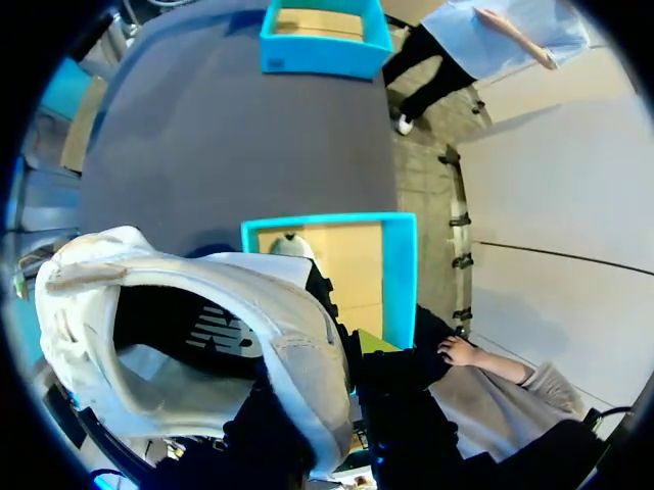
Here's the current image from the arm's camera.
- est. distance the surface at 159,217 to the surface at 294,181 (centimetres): 34.2
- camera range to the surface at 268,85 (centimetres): 39.4
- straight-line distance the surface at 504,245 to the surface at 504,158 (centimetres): 57.5
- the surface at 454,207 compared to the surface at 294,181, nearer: surface at 294,181
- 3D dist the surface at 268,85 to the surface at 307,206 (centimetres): 34.0
